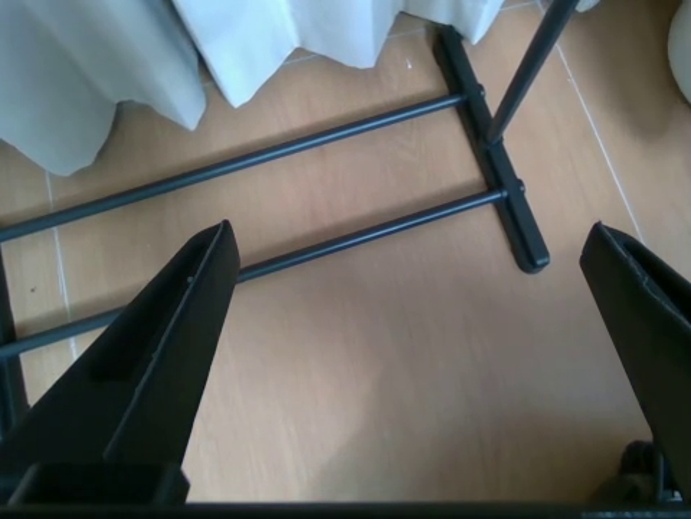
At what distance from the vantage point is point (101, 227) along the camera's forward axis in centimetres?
73.4

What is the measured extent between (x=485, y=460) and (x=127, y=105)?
2.464ft

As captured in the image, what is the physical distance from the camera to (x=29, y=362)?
695mm

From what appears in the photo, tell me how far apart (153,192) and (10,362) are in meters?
0.30

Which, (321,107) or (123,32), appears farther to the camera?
(321,107)

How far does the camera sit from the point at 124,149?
753 mm

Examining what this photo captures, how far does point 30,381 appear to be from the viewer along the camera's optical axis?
68.9cm

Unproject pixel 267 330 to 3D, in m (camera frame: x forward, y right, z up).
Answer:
(0.687, -0.111, -0.102)

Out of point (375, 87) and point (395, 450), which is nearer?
point (395, 450)

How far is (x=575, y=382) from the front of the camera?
643 mm

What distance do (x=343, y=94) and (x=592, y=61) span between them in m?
0.42

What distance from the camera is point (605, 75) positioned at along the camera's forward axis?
74.6 centimetres

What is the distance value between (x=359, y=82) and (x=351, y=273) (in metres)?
0.31

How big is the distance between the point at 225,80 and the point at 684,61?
2.280 ft

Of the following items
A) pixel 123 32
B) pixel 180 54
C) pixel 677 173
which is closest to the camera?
pixel 123 32

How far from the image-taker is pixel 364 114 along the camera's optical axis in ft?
2.46

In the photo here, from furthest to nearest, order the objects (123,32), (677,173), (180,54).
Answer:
(677,173) → (180,54) → (123,32)

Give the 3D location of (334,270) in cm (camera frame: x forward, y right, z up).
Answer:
(70.1, -1.5, -1.6)

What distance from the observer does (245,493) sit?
2.081 feet

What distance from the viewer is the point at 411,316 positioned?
67.8 cm

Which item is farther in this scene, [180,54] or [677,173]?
[677,173]

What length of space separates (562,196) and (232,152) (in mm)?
513

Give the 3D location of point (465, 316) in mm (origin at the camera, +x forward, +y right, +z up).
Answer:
(673, 174, -82)
